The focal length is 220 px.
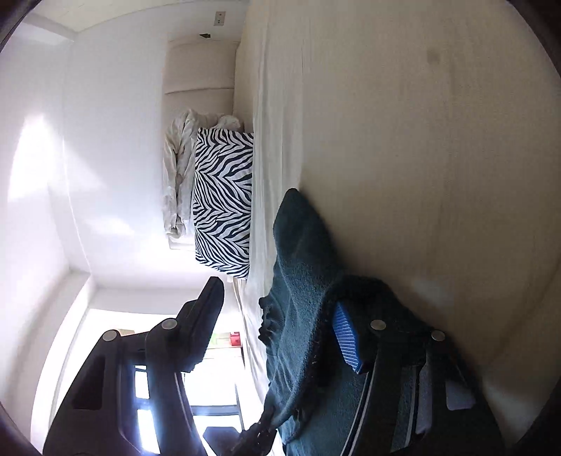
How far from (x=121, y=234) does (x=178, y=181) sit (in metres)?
1.79

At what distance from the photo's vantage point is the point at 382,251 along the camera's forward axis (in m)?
0.11

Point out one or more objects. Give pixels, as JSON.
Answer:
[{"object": "sweater", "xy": [301, 266]}, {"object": "bright window", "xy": [210, 378]}]

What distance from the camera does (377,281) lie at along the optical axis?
0.11 metres

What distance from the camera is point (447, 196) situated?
2.67 inches

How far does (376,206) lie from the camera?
0.12m

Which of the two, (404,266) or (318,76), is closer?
(404,266)

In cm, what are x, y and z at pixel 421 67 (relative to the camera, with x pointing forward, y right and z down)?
(6.5, 7.1, -7.6)

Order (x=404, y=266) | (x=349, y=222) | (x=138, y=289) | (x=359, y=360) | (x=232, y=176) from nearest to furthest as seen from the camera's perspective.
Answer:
(x=359, y=360) → (x=404, y=266) → (x=349, y=222) → (x=232, y=176) → (x=138, y=289)

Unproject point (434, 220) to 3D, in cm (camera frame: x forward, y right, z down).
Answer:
(7.6, 7.0, -0.2)

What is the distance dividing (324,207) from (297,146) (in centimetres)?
10.5

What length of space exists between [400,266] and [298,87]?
236mm

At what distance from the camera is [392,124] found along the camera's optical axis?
97mm

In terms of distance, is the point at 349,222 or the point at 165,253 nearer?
the point at 349,222

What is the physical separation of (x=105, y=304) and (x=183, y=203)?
2.40 meters

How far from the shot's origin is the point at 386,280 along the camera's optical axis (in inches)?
4.28

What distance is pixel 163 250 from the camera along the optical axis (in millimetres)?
2363

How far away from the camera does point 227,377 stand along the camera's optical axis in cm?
249.2
